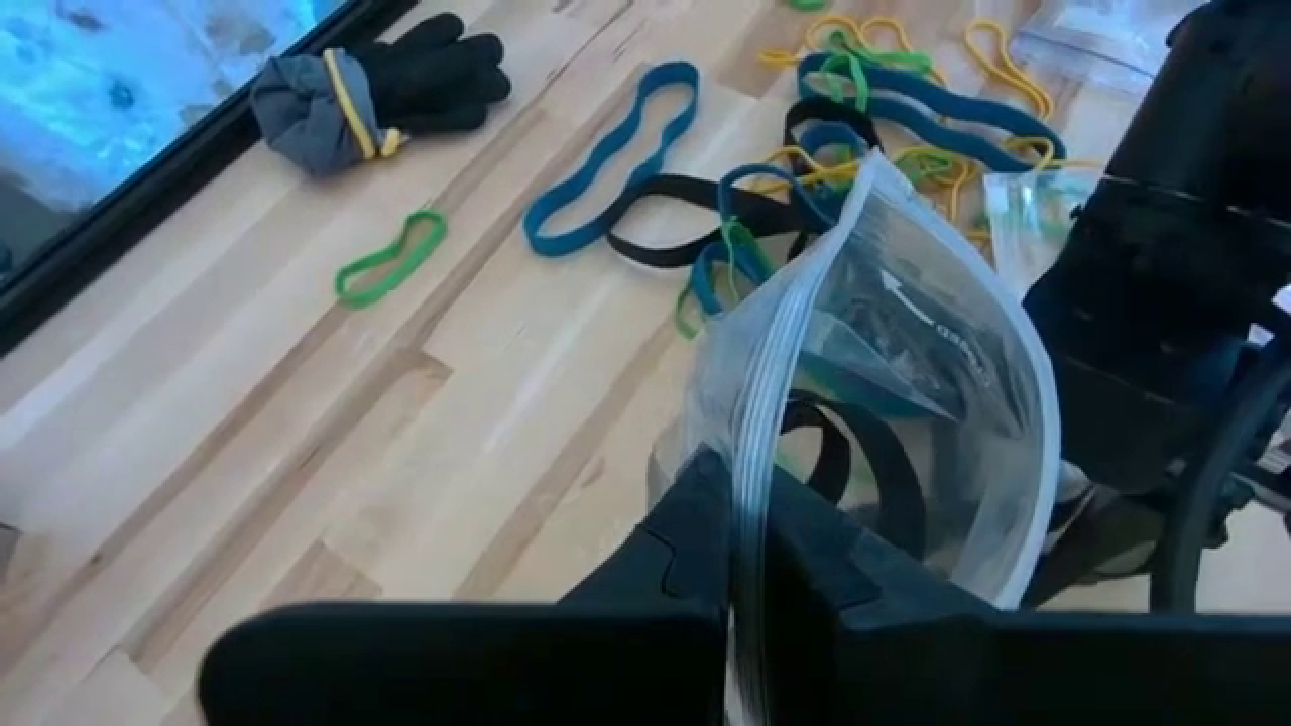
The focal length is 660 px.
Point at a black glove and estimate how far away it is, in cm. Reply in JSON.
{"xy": [436, 79], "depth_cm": 39.4}
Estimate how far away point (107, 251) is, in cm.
38.3
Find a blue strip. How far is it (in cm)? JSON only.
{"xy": [674, 73], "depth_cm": 41.7}
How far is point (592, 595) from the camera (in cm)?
6.0
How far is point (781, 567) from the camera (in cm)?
7.2
